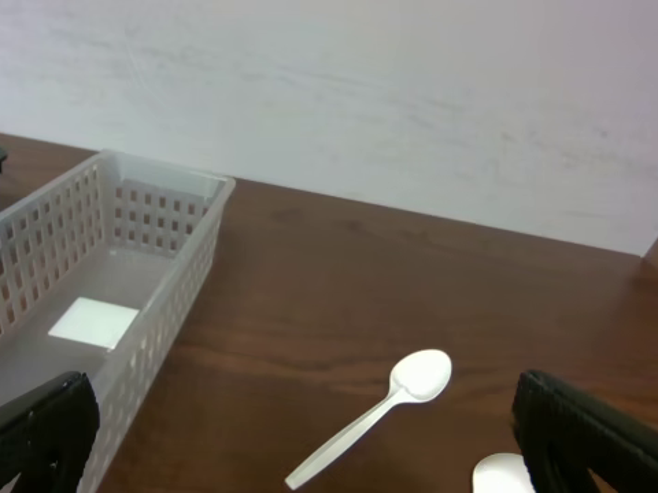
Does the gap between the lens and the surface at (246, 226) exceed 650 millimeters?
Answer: no
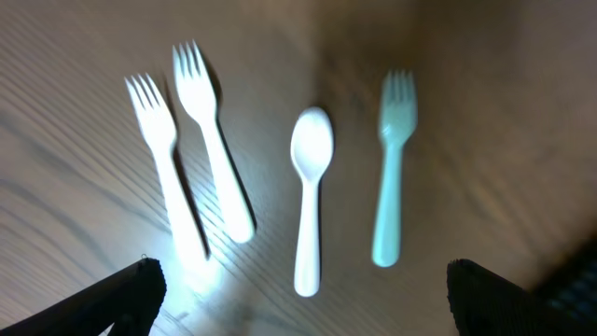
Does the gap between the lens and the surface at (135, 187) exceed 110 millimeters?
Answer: yes
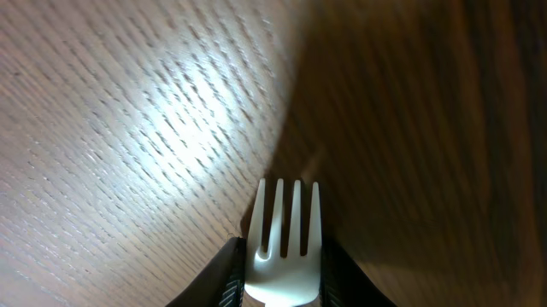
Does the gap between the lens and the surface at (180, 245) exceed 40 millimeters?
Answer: yes
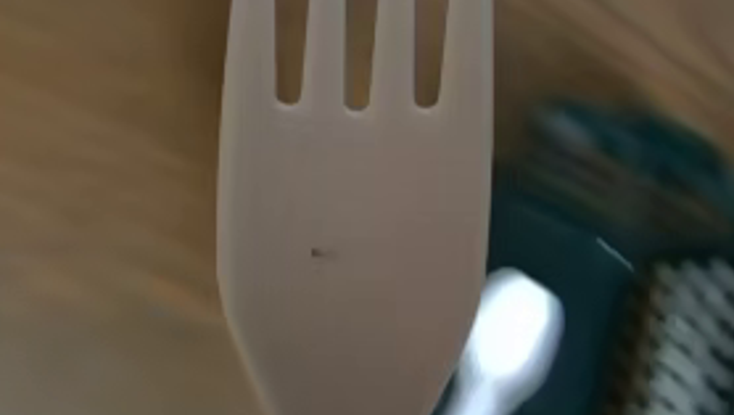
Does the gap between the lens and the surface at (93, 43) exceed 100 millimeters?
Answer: yes
